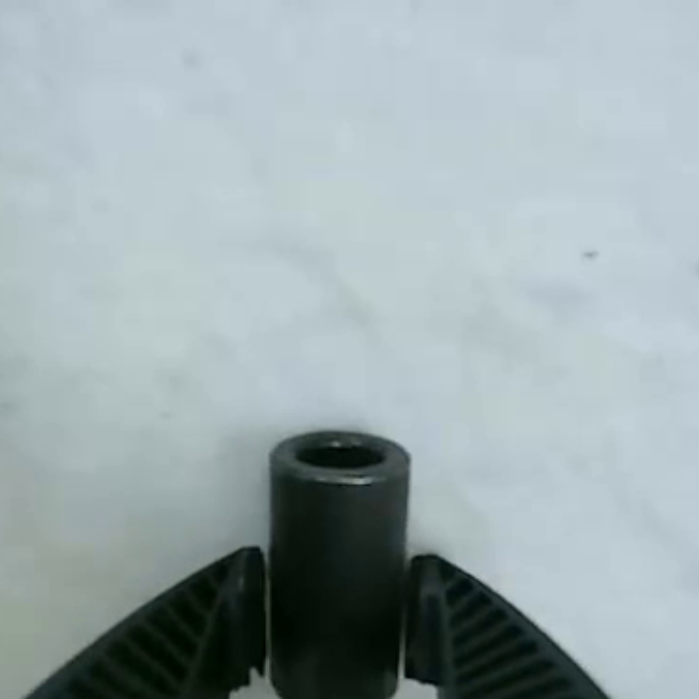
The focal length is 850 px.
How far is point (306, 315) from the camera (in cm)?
12.7
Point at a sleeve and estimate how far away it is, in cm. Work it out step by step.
Pixel: (338, 575)
Edge pixels: (268, 572), (407, 575)
Size in pixels = √((407 - 268)² + (575 - 572)²) = 139 px
Real size ≈ 2.0 cm
Distance from the camera = focal length × real size / size in pixels = 850 × 2.0 / 139 = 12.2 cm
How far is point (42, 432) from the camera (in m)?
0.133
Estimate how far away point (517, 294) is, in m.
0.128
